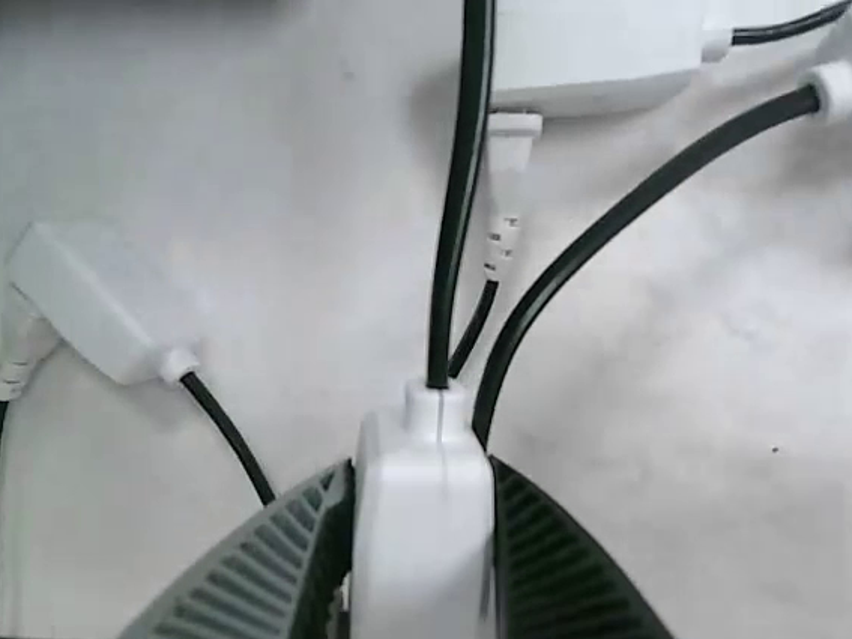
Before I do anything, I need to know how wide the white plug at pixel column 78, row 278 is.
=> I'd put it at 3.0 centimeters.
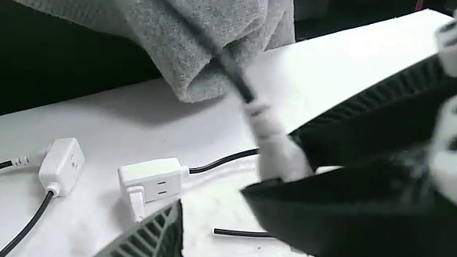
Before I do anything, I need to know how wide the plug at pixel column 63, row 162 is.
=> I'd put it at 2.7 centimeters.
